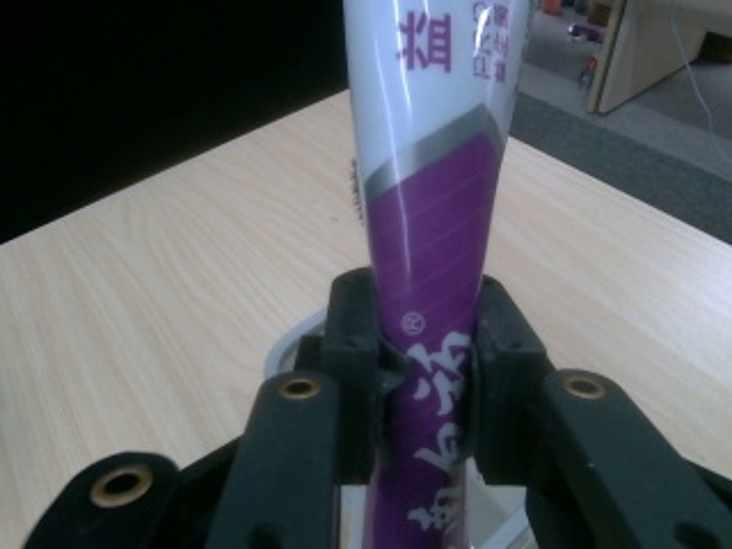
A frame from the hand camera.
Input: What is the distance between the camera and the tube seen at (435, 218)? A rough figure will do.
Output: Around 0.07 m
Input: What is the distance between the camera and the point at (236, 293)? A rough figure will do.
Output: Around 0.39 m
Input: What is the distance between the camera and the point at (440, 170)? A rough figure will do.
Output: Around 0.07 m
Input: What is the distance between the camera and the point at (158, 33)? A rough figure will do.
Output: Around 0.48 m
